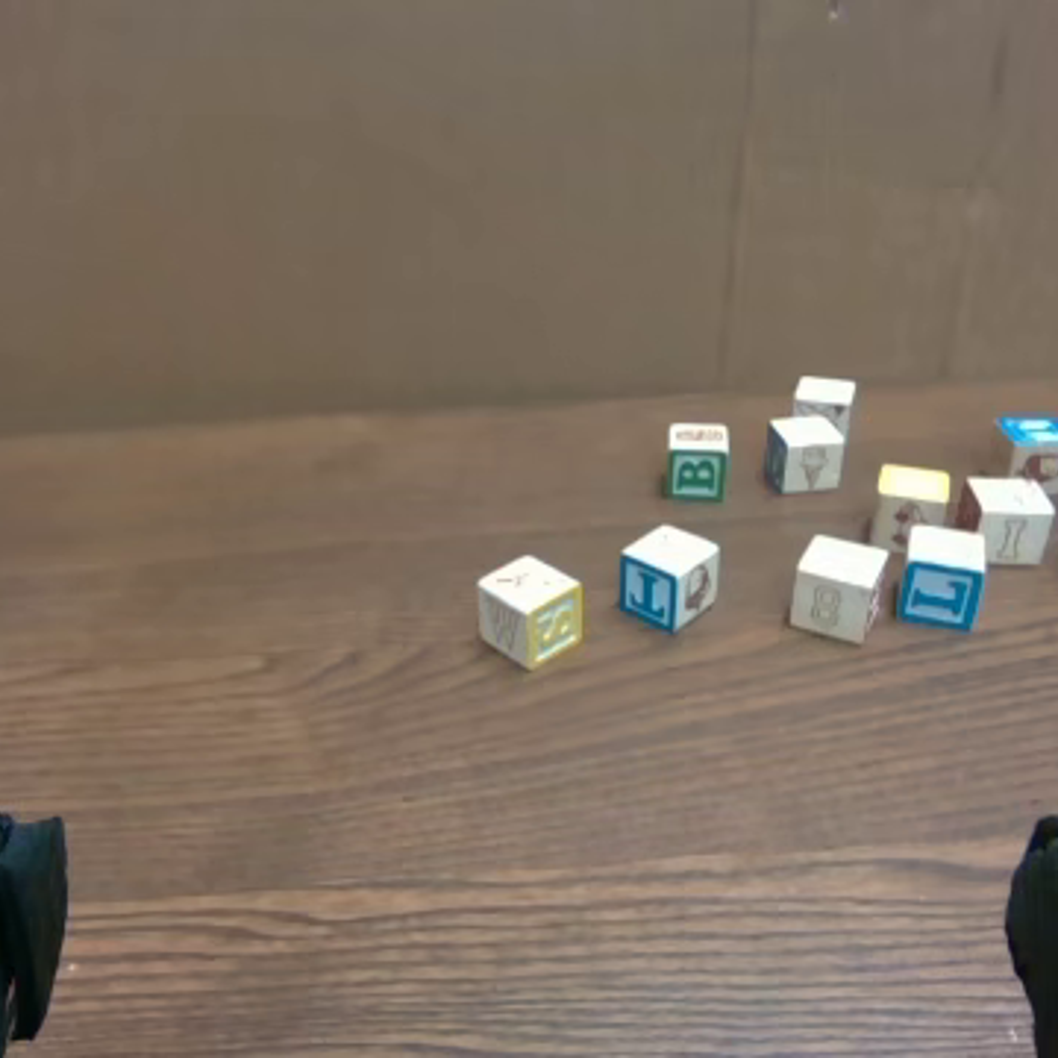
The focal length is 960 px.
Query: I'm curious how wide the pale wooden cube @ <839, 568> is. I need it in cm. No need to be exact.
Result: ~3 cm
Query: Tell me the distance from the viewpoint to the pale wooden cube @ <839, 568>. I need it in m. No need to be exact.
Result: ~0.38 m
